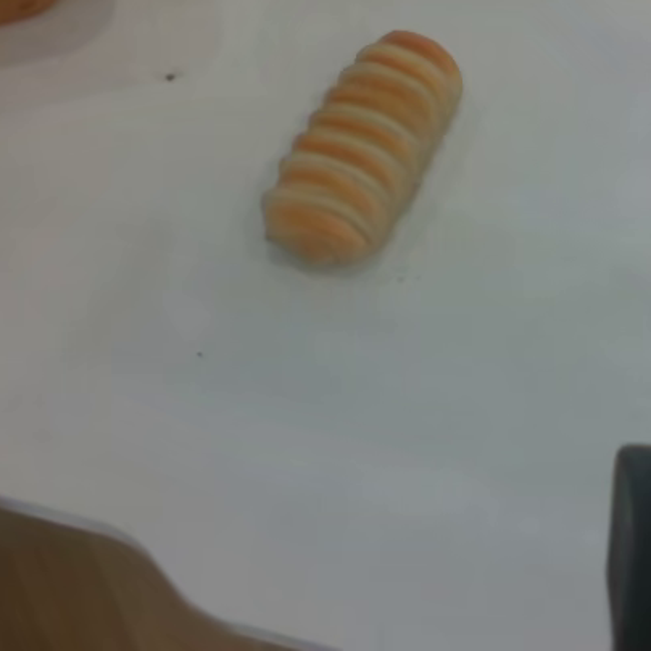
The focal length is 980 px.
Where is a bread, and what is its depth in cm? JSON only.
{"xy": [353, 168], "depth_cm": 47.1}
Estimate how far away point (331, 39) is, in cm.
57.1
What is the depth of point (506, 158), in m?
0.536
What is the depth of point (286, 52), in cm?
56.3
